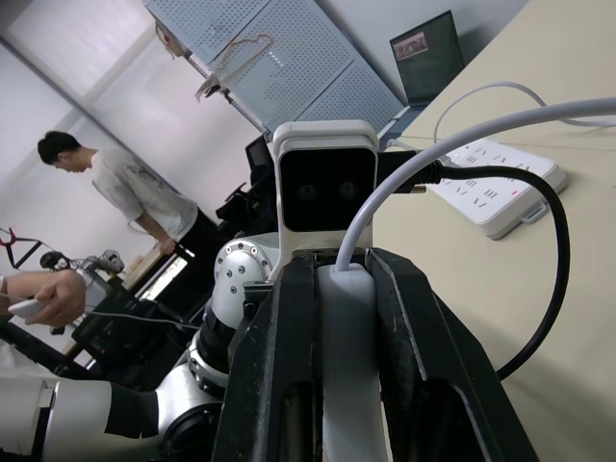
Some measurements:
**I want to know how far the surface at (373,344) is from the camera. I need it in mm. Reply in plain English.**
The camera sees the surface at (373,344) at a depth of 83 millimetres.

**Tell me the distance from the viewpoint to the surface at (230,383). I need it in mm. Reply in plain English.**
The distance from the camera to the surface at (230,383) is 61 millimetres.

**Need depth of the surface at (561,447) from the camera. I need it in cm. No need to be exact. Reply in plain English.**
The surface at (561,447) is at a depth of 22 centimetres.

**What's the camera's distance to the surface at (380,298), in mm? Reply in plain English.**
Seen from the camera, the surface at (380,298) lies at a depth of 82 millimetres.

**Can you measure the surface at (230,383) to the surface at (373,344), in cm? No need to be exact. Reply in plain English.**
A straight line from the surface at (230,383) to the surface at (373,344) would be 4 centimetres long.

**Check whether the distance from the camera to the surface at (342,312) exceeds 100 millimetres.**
No.

